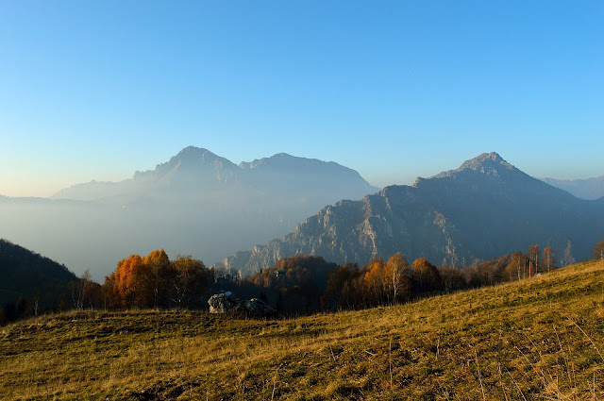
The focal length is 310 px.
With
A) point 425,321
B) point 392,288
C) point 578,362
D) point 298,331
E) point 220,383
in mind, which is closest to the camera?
point 578,362

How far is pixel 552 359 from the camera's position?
849 cm

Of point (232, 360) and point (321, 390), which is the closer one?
point (321, 390)

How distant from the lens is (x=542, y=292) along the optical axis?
1888 centimetres

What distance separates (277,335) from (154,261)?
40.6m

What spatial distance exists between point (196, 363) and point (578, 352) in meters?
14.3

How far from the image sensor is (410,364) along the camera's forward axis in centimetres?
990

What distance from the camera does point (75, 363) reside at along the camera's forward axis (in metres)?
16.9

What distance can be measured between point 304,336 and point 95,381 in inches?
425

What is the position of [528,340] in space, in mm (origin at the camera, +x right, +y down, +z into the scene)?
(7587, 4669, 10234)

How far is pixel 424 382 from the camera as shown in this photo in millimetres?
8516

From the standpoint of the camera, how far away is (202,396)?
9875 millimetres

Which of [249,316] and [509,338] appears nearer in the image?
[509,338]

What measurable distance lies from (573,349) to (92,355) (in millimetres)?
23254

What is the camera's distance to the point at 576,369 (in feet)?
25.0

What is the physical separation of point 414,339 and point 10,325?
3222 cm

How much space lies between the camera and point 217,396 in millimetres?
9703

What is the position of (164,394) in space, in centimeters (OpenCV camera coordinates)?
(-471, 667, 1051)

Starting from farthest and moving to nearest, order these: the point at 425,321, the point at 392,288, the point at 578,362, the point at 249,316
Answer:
the point at 392,288 > the point at 249,316 > the point at 425,321 > the point at 578,362

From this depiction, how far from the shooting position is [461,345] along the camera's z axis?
1092cm

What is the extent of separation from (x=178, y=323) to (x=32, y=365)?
33.6 feet

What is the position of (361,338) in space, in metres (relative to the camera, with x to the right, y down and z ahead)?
(2.81, 6.47, 14.38)
